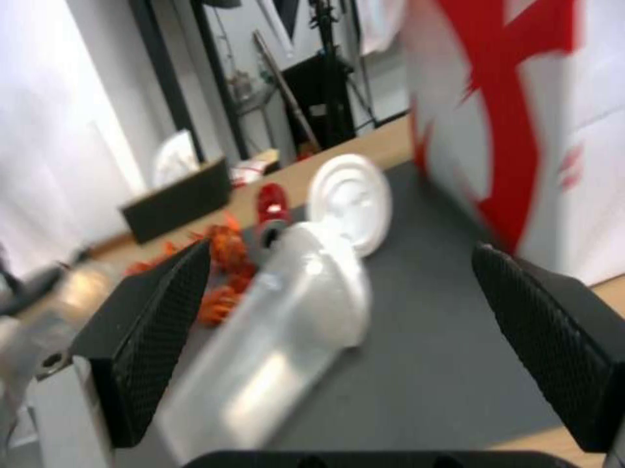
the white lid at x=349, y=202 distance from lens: 36 centimetres
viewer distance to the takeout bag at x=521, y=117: 22 centimetres
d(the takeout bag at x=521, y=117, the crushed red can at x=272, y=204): 33 centimetres
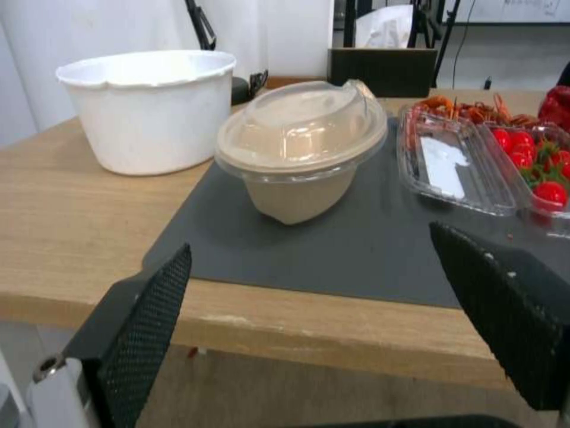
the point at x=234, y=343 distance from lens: 21 centimetres
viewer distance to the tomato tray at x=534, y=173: 32 centimetres
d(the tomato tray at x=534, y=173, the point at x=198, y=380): 105 centimetres
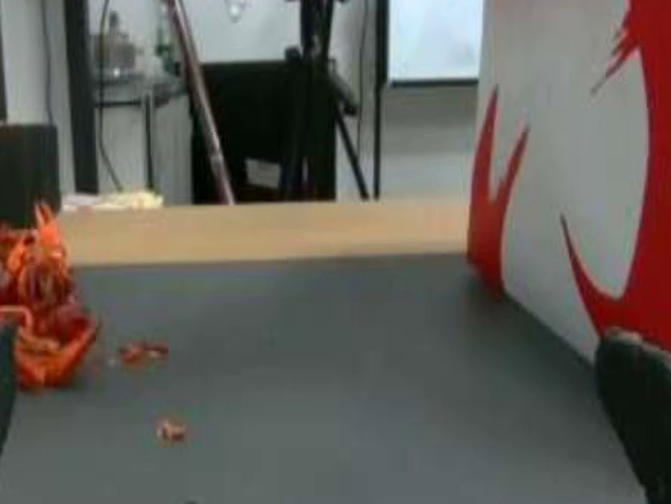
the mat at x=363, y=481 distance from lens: 28 centimetres
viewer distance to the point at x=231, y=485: 27 centimetres
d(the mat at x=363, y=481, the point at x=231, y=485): 5 centimetres
